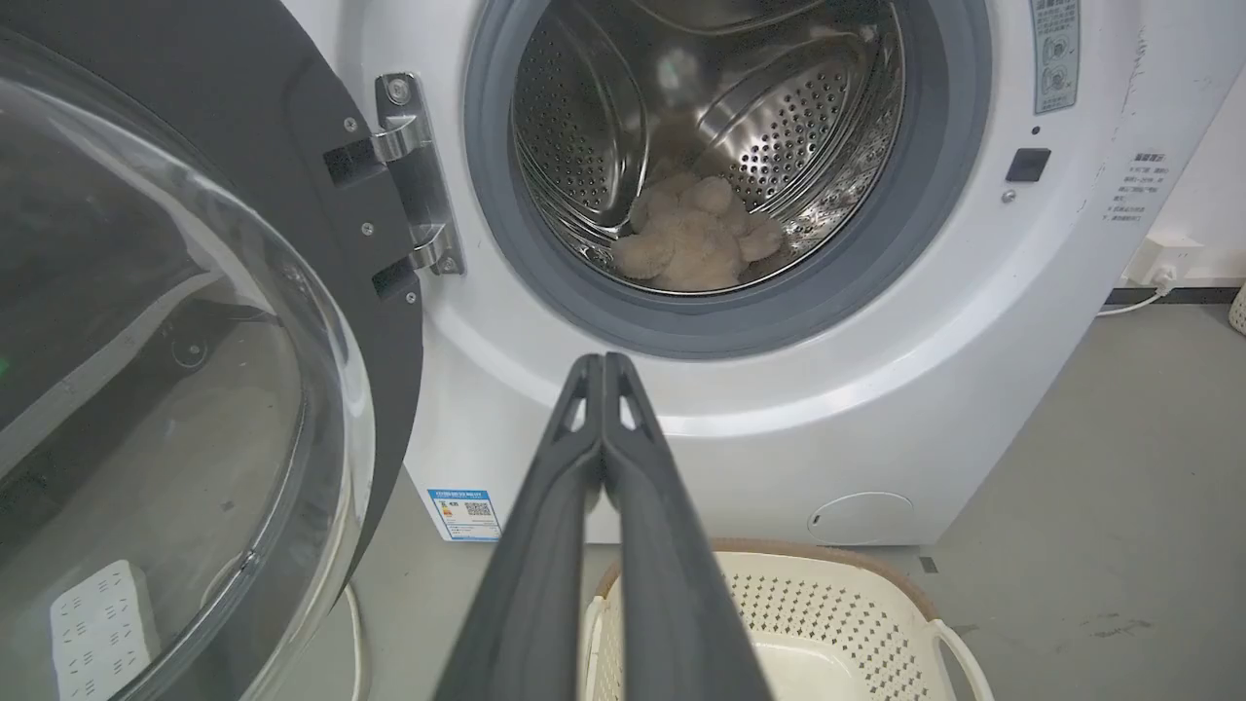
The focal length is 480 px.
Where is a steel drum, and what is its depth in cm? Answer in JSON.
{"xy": [769, 127], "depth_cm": 64.6}
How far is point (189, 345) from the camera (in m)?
0.221
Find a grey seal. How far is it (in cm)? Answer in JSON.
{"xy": [720, 331], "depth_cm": 40.9}
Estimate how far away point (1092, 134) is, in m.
0.281
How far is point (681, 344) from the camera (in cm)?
41.0
